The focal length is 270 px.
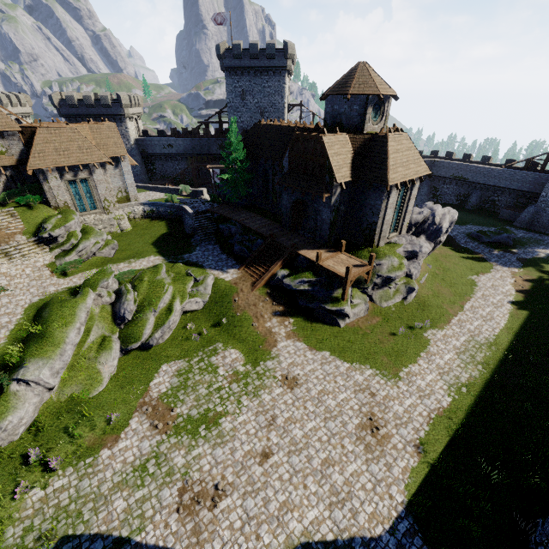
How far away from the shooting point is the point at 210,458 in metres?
13.9

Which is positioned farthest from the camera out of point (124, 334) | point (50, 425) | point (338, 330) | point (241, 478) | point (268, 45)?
point (268, 45)

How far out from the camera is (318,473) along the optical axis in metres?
13.3

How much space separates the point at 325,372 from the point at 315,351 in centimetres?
191

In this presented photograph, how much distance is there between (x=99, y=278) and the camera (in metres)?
20.9

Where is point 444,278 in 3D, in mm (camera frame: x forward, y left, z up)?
(27688, -17175, -389)

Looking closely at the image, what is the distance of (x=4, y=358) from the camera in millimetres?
15891

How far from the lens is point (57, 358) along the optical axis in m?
15.6

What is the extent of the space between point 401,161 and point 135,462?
26.9 meters

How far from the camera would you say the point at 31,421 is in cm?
1453

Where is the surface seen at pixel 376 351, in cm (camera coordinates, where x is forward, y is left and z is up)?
(1991, -737, -557)

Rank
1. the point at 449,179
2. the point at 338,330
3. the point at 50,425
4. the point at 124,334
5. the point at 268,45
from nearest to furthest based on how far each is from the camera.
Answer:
the point at 50,425, the point at 124,334, the point at 338,330, the point at 268,45, the point at 449,179

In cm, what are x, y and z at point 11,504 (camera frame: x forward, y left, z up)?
(1203, 1152, -1009)

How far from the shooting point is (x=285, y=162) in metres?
25.3

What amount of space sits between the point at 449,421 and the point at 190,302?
62.6 feet

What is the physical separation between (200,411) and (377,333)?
45.8 ft

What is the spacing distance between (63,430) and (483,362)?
26342 millimetres

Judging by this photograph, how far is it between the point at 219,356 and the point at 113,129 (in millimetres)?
29793

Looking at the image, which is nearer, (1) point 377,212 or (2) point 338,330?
(2) point 338,330

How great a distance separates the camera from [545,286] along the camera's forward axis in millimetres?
27469

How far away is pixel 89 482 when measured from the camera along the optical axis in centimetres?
1298

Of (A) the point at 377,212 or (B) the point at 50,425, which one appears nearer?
(B) the point at 50,425

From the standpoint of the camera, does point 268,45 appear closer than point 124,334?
No
